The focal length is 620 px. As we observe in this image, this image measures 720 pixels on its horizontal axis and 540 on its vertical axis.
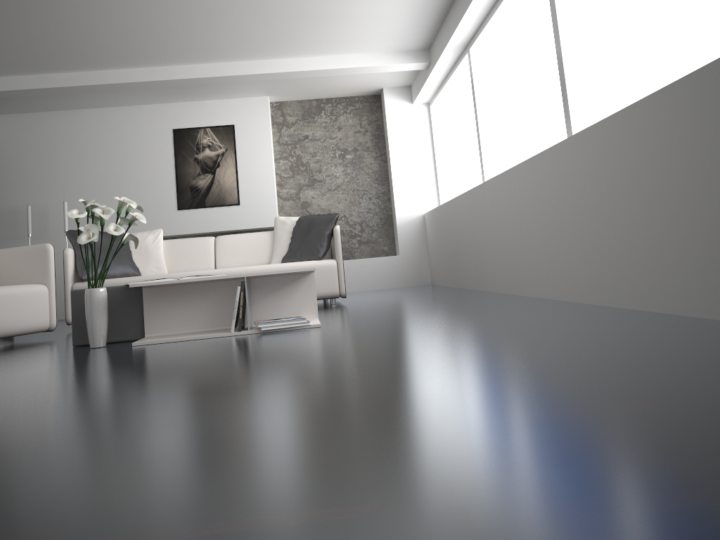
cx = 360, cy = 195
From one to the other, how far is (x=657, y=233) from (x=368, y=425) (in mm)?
1795

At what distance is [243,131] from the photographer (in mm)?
7635

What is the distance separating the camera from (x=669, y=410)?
1084 millimetres

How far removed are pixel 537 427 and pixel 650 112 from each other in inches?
71.0

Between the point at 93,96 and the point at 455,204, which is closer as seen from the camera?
the point at 455,204

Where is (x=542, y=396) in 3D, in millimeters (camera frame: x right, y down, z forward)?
(374, 412, 1268)

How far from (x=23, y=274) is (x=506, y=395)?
4.06m

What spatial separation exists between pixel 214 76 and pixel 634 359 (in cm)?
550

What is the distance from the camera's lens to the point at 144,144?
7532mm

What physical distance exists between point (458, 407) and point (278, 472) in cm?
44

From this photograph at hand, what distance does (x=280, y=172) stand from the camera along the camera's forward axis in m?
7.89

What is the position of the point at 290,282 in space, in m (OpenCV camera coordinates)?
(-0.40, 0.50, 3.57)

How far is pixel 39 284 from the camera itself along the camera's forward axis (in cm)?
424

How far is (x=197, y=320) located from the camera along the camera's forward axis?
11.4ft

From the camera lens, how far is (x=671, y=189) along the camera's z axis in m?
2.37

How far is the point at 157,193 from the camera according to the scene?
7.48 metres

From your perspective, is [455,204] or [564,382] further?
[455,204]

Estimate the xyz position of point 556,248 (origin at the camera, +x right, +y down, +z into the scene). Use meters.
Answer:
(1.13, 0.30, 3.55)

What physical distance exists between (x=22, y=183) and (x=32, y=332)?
3.90 metres

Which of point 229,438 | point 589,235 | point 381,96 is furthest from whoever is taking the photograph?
point 381,96

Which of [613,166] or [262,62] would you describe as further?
[262,62]

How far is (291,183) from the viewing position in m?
7.88

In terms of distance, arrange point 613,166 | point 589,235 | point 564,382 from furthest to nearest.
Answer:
point 589,235, point 613,166, point 564,382
